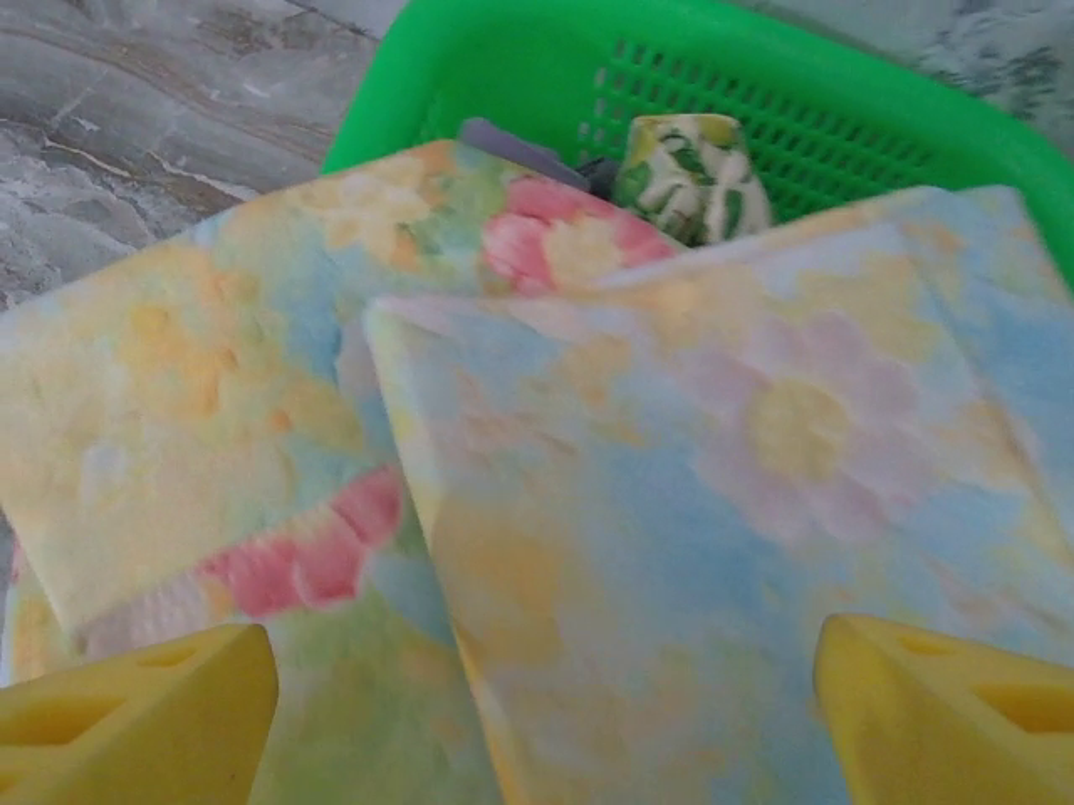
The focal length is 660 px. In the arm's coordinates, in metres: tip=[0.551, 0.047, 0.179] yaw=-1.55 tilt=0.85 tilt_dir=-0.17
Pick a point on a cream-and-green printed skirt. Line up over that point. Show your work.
Cream-and-green printed skirt: pixel (688, 176)
Going straight down, the gripper lands at: (528, 653)
Offset right in the picture: about 0.060 m
Offset up in the picture: about 0.141 m
Picture right, in the arm's axes = (cos(yaw), sin(yaw)) = (cos(-1.55), sin(-1.55)) = (0.021, -1.000)
Picture up, in the arm's axes = (-sin(yaw), cos(yaw)) = (1.000, 0.021)
Move = offset right * picture right + offset up * picture up = 0.060 * (0.021, -1.000) + 0.141 * (1.000, 0.021) = (0.142, -0.057) m
New position = tip + move = (0.551, 0.047) + (0.142, -0.057) = (0.693, -0.010) m
Length of the move = sqrt(0.142^2 + (-0.057)^2) = 0.153 m
Already lined up (within 0.02 m)? 0.153 >= 0.02, so no
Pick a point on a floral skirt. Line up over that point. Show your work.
Floral skirt: pixel (755, 472)
Going straight down, the gripper lands at: (528, 653)
Offset right in the picture: about 0.046 m
Offset up in the picture: about 0.032 m
Picture right, in the arm's axes = (cos(yaw), sin(yaw)) = (cos(-1.55), sin(-1.55)) = (0.021, -1.000)
Picture up, in the arm's axes = (-sin(yaw), cos(yaw)) = (1.000, 0.021)
Move = offset right * picture right + offset up * picture up = 0.046 * (0.021, -1.000) + 0.032 * (1.000, 0.021) = (0.033, -0.045) m
New position = tip + move = (0.551, 0.047) + (0.033, -0.045) = (0.584, 0.002) m
Length of the move = sqrt(0.033^2 + (-0.045)^2) = 0.056 m
Already lined up (within 0.02 m)? 0.056 >= 0.02, so no
